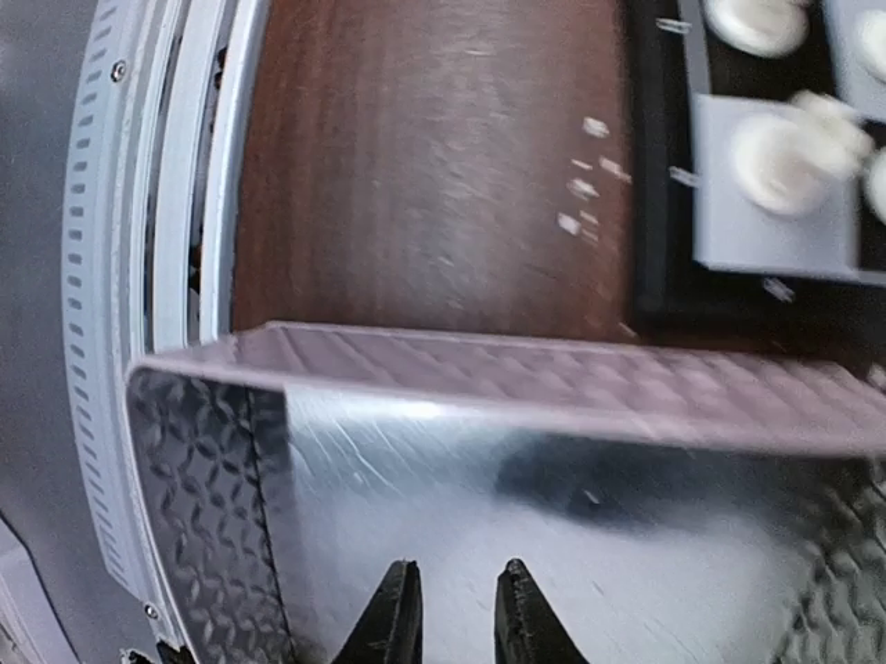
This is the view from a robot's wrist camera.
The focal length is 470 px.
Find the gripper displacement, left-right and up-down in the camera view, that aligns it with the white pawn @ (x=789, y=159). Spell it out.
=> Right: six centimetres / up: nine centimetres.
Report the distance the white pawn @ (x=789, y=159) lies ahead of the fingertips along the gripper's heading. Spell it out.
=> One centimetre.
